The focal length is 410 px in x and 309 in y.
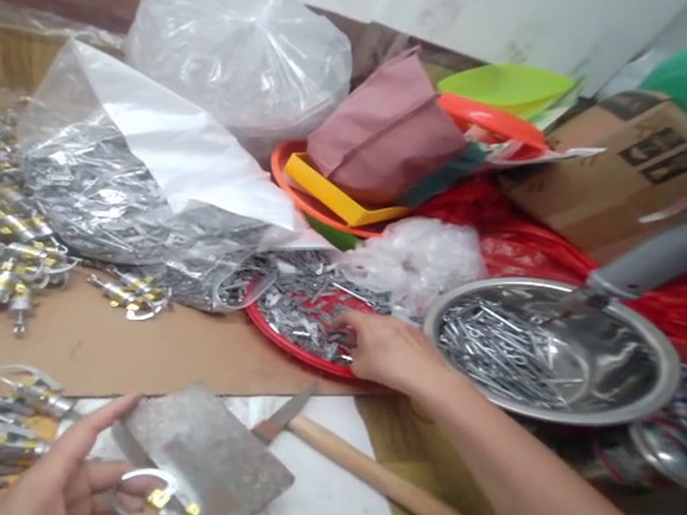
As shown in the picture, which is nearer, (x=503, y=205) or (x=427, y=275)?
(x=427, y=275)

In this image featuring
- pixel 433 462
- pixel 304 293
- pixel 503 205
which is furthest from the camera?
pixel 503 205

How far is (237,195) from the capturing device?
0.412 m

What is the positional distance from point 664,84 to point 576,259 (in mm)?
279

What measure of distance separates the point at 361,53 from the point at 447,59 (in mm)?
135

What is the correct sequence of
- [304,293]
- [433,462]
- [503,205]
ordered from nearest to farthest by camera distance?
1. [433,462]
2. [304,293]
3. [503,205]

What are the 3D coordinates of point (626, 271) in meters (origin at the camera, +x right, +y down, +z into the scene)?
(0.183, 0.014, 0.320)

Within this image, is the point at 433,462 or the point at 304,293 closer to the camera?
the point at 433,462

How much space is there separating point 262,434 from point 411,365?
0.445 ft

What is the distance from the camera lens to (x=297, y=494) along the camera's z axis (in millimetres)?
287

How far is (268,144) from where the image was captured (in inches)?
21.90

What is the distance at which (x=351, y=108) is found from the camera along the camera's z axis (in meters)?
0.481

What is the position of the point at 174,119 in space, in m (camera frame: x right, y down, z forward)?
(-0.183, -0.199, 0.428)

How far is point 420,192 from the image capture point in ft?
1.612

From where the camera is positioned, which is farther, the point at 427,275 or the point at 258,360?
the point at 427,275

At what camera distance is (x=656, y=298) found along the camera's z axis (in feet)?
1.835

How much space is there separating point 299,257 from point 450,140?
222 mm

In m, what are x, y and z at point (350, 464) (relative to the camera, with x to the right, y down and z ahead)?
(0.004, 0.214, 0.316)

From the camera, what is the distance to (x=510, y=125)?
1.694ft

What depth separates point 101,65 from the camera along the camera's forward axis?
0.359m

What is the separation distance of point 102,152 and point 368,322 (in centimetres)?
34.6

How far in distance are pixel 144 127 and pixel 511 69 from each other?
56.5cm

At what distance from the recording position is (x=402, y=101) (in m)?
0.437
